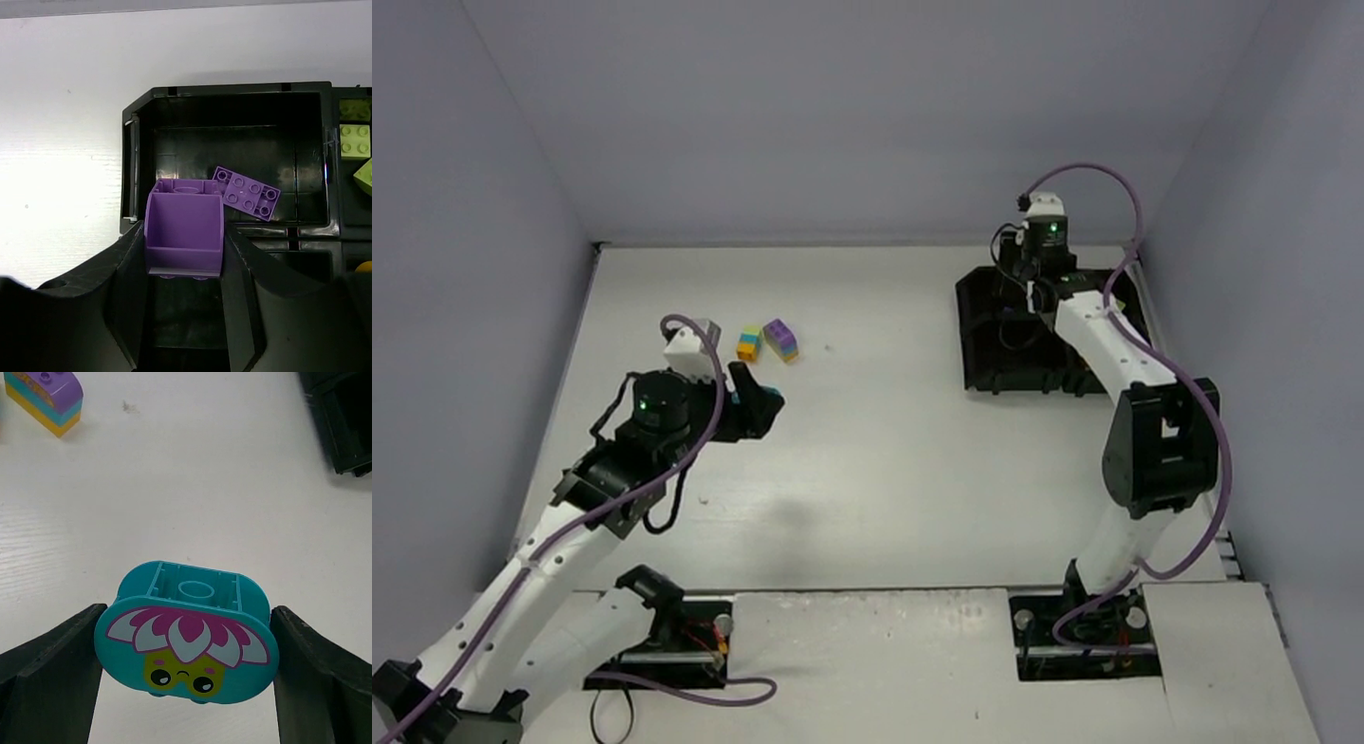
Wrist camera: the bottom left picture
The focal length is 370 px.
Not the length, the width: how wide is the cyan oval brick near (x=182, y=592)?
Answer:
0.056 m
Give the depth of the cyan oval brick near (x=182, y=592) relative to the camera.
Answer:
0.128 m
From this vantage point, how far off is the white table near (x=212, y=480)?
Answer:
0.422 m
